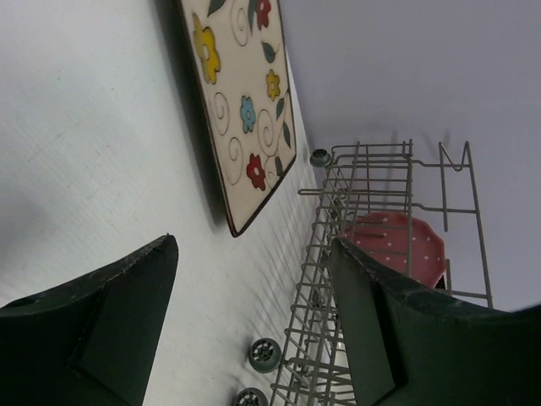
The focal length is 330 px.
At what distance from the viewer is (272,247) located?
0.42 m

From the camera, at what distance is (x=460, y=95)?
457mm

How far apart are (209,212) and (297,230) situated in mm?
271

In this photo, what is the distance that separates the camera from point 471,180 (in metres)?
0.54

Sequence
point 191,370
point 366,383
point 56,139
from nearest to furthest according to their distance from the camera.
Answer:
1. point 366,383
2. point 56,139
3. point 191,370

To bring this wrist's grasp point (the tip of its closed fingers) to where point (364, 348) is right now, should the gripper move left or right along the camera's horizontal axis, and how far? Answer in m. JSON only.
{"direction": "right", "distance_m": 0.035}

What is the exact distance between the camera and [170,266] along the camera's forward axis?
0.461 ft

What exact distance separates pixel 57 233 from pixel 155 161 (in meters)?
0.08

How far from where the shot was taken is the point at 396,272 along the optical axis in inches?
3.91

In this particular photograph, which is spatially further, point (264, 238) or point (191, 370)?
point (264, 238)

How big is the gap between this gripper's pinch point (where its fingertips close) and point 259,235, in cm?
23.6

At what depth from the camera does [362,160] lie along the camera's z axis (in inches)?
23.23

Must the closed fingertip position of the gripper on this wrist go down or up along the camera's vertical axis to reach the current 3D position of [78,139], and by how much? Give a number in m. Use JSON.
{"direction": "up", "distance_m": 0.050}

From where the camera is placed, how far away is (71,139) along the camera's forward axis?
0.16 meters

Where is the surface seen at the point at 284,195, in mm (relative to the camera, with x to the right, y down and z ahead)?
(28, -15, 465)

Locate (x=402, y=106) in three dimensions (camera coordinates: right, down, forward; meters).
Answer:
(0.208, -0.150, 0.494)

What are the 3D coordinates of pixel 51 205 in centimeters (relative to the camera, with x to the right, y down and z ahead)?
(-9.8, -0.1, 15.2)

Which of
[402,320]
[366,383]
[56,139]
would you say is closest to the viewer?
[402,320]

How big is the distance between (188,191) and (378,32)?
13.37 inches

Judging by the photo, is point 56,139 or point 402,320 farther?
point 56,139

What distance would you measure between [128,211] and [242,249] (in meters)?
0.16

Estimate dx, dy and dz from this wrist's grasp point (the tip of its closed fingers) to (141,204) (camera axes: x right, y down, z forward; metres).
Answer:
(-0.071, -0.018, 0.057)

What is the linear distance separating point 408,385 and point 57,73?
18.3 cm

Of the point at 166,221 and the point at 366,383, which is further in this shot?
the point at 166,221

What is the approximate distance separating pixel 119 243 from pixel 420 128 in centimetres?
48.3

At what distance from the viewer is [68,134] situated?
0.16 metres

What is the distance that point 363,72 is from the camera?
0.47m
